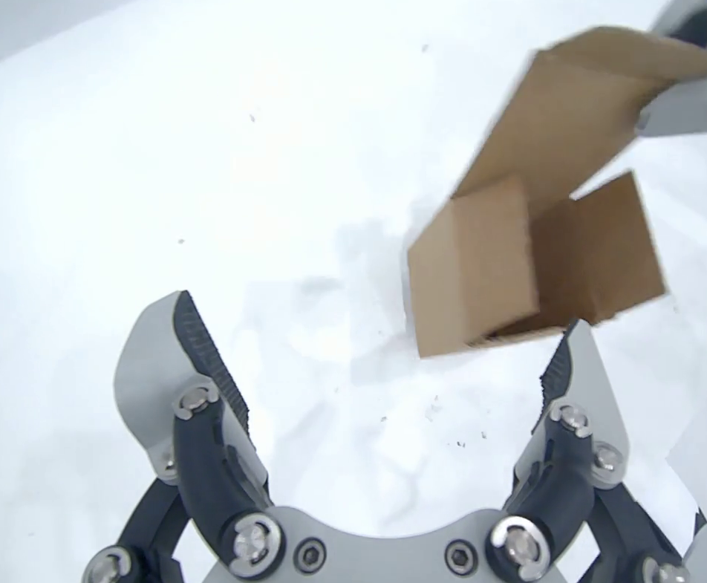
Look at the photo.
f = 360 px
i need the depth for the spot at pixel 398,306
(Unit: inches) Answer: Roughly 10.9 inches from the viewpoint.
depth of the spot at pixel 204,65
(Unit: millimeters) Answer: Depth: 287 millimeters.
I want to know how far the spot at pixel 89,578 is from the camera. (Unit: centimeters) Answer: Maybe 6.3 centimeters.
